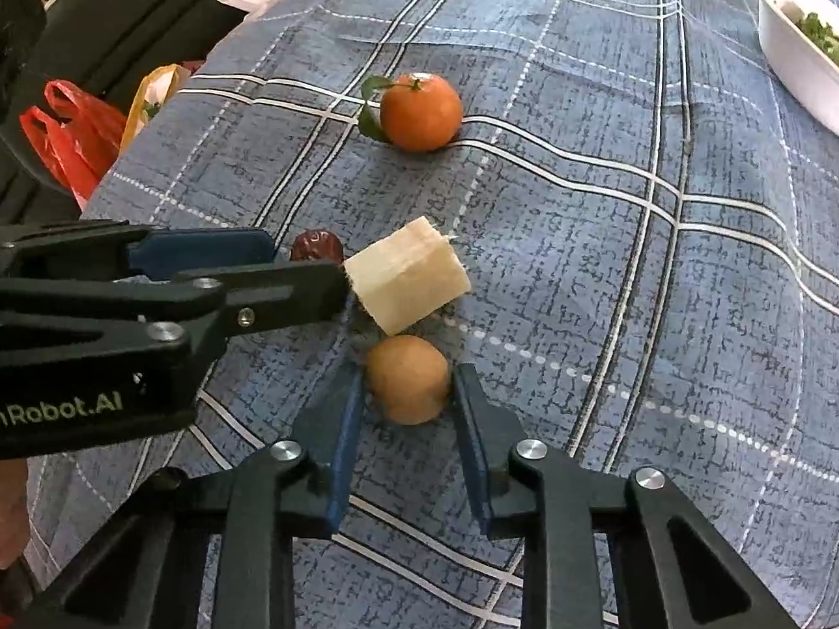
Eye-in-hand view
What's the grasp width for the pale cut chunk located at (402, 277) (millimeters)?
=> 31 millimeters wide.
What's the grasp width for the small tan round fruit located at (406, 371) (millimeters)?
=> 24 millimeters wide.
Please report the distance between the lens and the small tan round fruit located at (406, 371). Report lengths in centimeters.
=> Maybe 11.4 centimeters.
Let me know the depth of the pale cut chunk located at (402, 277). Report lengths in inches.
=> I'd estimate 4.6 inches.
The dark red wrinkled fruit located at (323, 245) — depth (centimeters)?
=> That's 14.2 centimeters.
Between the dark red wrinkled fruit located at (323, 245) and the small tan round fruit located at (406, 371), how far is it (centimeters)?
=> Around 5.6 centimeters.
